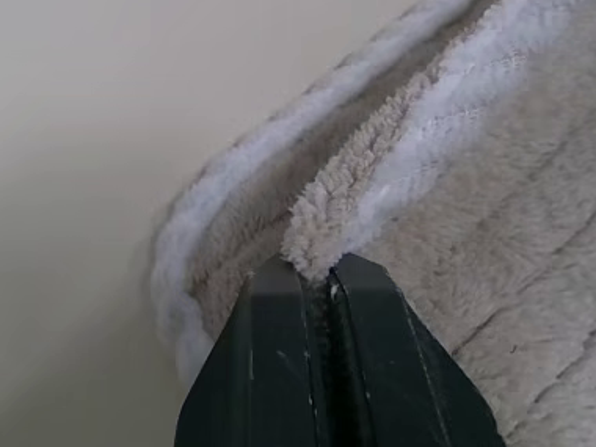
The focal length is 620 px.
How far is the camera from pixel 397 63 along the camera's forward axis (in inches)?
4.57

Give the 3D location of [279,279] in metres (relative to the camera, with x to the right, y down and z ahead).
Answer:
(-0.002, 0.007, 0.080)

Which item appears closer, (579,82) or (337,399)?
(337,399)

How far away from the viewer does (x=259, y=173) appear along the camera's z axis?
10.9cm

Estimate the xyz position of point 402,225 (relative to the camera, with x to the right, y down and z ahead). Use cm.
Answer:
(1.7, 0.0, 10.2)

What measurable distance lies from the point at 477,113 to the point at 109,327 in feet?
0.241

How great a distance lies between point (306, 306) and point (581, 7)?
0.082 metres

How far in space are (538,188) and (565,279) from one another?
0.016m

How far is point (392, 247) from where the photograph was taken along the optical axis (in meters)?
0.101

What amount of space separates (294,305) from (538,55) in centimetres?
7.0

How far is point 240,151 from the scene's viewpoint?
111mm

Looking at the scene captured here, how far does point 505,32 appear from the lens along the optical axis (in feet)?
0.362

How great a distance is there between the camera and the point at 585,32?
11.6cm

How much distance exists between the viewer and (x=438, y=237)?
0.334 feet

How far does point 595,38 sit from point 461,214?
44mm

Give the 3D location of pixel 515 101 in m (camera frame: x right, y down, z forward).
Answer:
(0.038, -0.021, 0.110)

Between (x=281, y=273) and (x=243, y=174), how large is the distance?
0.104ft

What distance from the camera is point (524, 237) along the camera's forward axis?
0.101 meters

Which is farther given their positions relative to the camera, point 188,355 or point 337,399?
point 188,355

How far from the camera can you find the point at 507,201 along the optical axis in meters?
0.104
